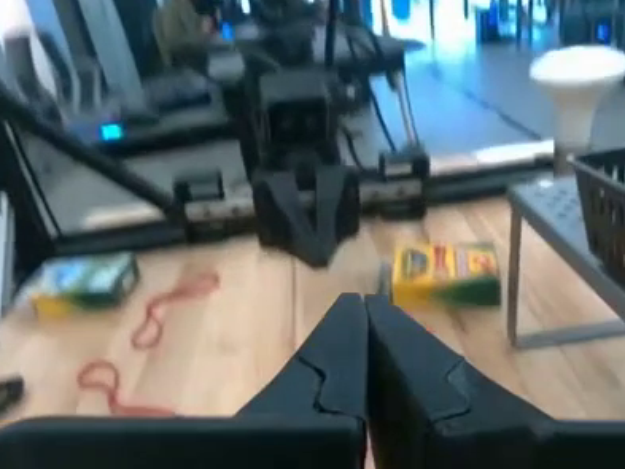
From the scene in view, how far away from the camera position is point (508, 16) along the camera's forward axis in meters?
4.29

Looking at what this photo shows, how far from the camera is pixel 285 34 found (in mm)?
402

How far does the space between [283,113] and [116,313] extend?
32.0 centimetres

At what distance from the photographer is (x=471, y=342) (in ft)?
1.39

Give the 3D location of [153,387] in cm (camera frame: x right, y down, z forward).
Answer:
(-13.4, 12.9, 43.8)

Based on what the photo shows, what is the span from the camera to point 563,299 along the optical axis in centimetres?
45.4

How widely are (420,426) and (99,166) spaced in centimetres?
63.0

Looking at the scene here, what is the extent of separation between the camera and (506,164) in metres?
0.71

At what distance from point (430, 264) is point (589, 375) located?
0.548 ft

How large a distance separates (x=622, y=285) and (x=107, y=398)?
0.39 metres

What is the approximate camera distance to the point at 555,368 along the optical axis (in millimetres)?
384

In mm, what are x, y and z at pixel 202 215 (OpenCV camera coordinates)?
(-139, -25, 660)

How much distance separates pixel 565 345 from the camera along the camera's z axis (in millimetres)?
403

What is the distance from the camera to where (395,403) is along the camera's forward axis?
0.250 feet

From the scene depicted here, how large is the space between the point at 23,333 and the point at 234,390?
0.27m

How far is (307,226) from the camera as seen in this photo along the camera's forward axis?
0.33 metres

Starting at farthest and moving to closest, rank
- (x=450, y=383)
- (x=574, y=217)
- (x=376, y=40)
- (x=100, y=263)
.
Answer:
(x=376, y=40) > (x=100, y=263) > (x=574, y=217) > (x=450, y=383)

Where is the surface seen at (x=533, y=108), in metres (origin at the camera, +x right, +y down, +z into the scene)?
(1.443, -0.819, 3.310)

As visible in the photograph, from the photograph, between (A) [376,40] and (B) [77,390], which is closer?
(B) [77,390]

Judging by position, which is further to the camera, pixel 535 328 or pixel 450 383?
pixel 535 328

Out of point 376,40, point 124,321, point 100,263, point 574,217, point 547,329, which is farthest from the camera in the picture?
point 376,40

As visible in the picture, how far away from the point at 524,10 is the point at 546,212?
15.284 feet

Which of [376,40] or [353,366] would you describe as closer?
[353,366]
